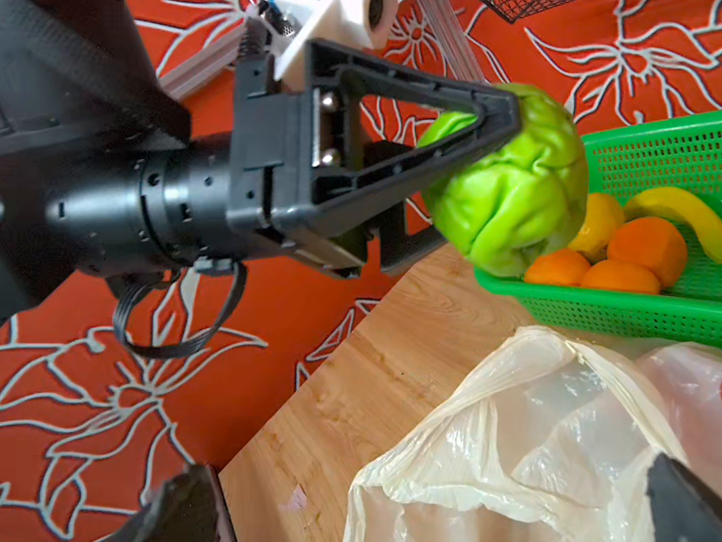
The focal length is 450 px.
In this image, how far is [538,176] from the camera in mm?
152

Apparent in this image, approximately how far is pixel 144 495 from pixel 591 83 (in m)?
0.86

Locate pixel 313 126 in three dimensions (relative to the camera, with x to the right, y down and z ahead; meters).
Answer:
(-0.015, -0.046, 0.154)

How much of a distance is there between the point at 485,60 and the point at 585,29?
0.737ft

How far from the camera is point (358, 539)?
1.050 feet

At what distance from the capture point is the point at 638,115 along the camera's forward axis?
0.60 meters

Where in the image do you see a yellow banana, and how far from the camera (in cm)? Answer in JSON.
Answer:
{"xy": [707, 223], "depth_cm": 41.2}

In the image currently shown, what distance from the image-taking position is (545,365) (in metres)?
0.28

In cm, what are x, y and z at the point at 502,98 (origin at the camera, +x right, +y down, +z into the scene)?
(4.9, -5.6, 14.7)

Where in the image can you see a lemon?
(598, 222)

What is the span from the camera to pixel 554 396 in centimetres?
29.0

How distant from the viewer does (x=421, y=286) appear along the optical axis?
2.397ft

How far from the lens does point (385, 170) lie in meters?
0.15

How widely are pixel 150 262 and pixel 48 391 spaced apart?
54.5 cm

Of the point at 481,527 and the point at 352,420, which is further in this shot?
the point at 352,420

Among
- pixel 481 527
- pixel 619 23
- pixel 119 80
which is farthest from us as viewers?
pixel 619 23

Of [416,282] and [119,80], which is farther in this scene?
[416,282]

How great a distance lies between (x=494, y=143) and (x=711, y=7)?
0.52 meters

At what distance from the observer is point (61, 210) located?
216 mm

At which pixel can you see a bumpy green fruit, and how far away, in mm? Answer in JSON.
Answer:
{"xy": [517, 191], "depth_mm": 156}
